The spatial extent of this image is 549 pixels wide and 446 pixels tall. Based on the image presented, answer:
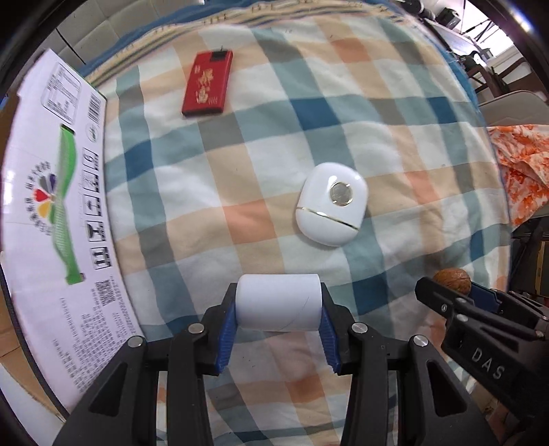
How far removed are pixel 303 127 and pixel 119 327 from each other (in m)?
0.203

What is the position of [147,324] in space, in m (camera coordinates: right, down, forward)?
(-0.114, 0.079, 0.145)

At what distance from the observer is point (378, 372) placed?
5.1cm

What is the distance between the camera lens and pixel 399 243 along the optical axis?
0.510 ft

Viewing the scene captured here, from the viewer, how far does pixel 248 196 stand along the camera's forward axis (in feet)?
0.489

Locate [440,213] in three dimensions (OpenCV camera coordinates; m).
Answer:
(0.155, -0.019, 0.154)

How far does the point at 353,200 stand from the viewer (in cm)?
14.1

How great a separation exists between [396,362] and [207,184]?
0.518 feet

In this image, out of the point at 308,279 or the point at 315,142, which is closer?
the point at 308,279

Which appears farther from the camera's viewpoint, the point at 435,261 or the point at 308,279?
the point at 435,261

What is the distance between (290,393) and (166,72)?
1.097 ft

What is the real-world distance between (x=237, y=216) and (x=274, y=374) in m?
0.139

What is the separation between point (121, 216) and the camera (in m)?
0.142

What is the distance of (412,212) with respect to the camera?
0.506 feet

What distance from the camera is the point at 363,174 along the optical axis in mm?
152

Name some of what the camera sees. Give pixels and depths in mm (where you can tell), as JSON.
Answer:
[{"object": "shiny metal disc", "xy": [340, 194], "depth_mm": 140}, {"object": "red box", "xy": [208, 84], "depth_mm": 137}, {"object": "white cylinder", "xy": [280, 302], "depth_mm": 103}, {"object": "printed carton", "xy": [51, 213]}]

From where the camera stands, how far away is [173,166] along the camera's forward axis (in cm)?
14.5
